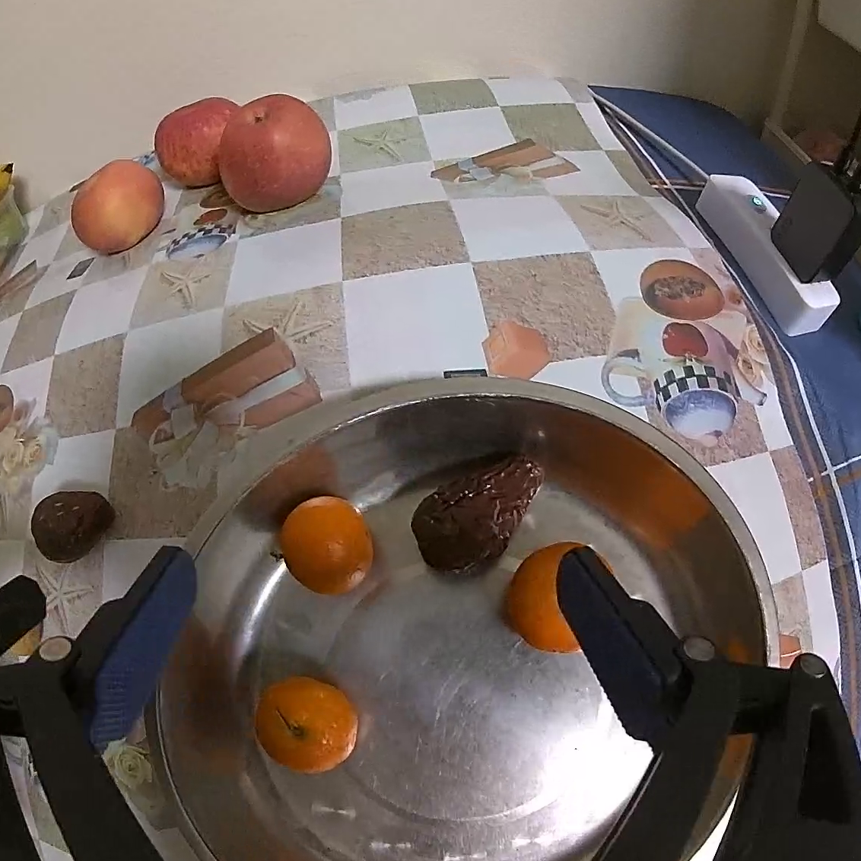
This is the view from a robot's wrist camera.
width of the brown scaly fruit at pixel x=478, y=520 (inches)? Roughly 1.3 in
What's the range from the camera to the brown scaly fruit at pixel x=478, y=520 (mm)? Roughly 158 mm
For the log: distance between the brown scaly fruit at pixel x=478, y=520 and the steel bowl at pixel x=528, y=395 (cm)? Roughly 5.1 cm
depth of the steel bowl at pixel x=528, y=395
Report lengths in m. Roughly 0.170 m
